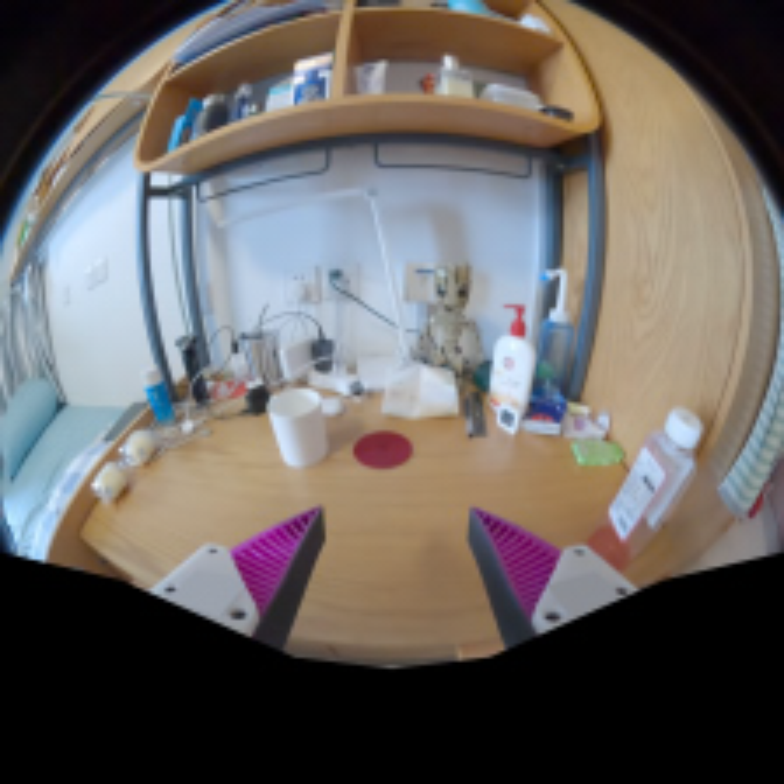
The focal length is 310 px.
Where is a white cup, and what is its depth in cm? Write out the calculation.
Position in the image: (302, 428)
Edge pixels: (276, 433), (324, 422)
Span in pixels = √((324 − 276)² + (433 − 422)²) = 49 px
True span ≈ 6.6 cm
Distance = focal length × true span ÷ span in pixels = 310 × 6.6 ÷ 49 = 41.8 cm
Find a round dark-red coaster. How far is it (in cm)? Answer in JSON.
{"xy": [383, 449], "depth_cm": 44.8}
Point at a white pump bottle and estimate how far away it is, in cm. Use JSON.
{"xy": [516, 365], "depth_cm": 46.0}
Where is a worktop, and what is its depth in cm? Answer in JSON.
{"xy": [393, 491], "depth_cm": 37.5}
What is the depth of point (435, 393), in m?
0.504
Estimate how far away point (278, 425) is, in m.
0.379
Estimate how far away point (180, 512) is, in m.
0.320
